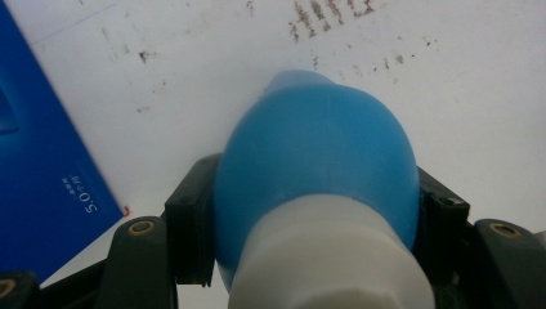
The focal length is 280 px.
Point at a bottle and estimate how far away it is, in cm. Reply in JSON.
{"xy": [317, 183], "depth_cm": 6.9}
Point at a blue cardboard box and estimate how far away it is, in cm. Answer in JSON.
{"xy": [59, 209], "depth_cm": 19.3}
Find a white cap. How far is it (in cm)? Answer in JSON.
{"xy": [326, 259], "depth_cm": 4.9}
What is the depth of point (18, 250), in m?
0.161
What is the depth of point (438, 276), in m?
0.077
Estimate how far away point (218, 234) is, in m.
0.082
